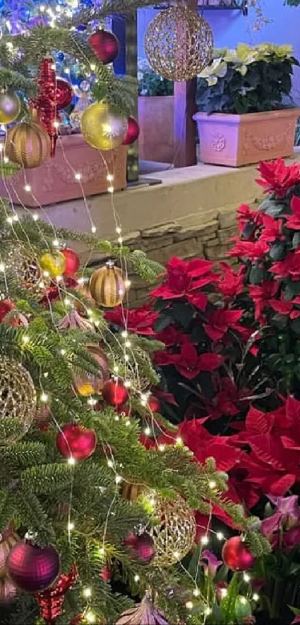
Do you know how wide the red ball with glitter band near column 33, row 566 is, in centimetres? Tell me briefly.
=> I'd estimate 8 centimeters.
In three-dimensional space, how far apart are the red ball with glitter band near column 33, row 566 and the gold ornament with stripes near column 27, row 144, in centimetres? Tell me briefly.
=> I get 72 centimeters.
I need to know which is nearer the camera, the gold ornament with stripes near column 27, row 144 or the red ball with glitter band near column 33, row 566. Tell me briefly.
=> Going with the red ball with glitter band.
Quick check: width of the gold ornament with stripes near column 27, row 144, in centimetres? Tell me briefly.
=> Just about 8 centimeters.
